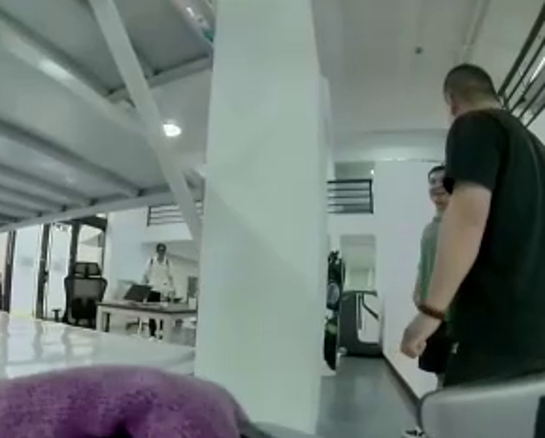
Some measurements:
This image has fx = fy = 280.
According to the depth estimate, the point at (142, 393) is 64mm from the camera.
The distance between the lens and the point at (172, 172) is 502mm.
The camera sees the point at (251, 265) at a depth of 471mm.
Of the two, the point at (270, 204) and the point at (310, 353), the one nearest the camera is the point at (310, 353).
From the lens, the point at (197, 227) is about 560mm away.
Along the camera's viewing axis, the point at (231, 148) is 540mm out.
